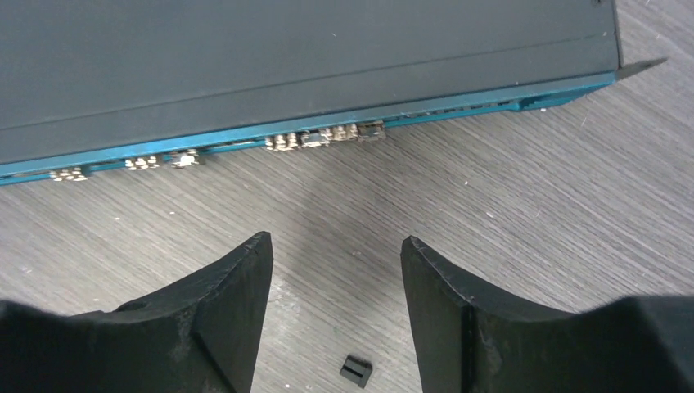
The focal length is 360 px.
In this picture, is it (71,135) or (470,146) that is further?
(470,146)

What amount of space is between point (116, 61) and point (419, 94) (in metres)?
0.135

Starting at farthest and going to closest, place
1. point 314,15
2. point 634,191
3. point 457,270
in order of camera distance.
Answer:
point 634,191
point 314,15
point 457,270

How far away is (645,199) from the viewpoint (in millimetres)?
190

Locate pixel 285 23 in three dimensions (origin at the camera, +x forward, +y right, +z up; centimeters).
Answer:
(15.3, -2.5, 7.7)

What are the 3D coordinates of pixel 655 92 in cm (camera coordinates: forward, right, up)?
(18.9, 16.9, 5.8)

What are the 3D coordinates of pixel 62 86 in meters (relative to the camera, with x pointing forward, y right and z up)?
(0.157, -0.126, 0.052)

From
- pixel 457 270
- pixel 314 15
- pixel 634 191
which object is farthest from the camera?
pixel 634 191

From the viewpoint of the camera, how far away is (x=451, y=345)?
0.264ft

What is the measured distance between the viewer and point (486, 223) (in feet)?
0.637

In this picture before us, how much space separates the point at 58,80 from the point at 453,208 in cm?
20.1

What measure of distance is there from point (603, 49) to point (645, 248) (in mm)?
113

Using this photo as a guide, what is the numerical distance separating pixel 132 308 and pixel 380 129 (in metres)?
0.126

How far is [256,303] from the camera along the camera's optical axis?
0.394 feet

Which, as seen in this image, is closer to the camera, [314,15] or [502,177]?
[314,15]

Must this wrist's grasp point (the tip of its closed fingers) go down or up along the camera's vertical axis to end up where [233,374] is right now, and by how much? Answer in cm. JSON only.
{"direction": "down", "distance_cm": 2.9}

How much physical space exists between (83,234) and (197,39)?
134 mm

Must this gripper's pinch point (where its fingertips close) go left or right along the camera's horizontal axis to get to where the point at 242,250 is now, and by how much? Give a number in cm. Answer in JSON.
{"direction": "left", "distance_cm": 3.2}

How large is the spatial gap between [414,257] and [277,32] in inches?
4.40

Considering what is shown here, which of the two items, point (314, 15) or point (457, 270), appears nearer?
point (457, 270)

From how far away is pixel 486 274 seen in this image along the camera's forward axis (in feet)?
0.639

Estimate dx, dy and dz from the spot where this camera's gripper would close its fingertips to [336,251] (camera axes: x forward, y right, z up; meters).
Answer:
(0.048, 0.000, -0.010)

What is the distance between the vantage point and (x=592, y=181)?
19.1 cm

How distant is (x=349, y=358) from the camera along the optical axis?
0.645 feet

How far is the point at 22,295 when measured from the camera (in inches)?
8.06

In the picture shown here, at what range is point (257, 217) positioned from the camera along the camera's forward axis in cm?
19.9

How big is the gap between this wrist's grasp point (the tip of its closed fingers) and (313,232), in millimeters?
50
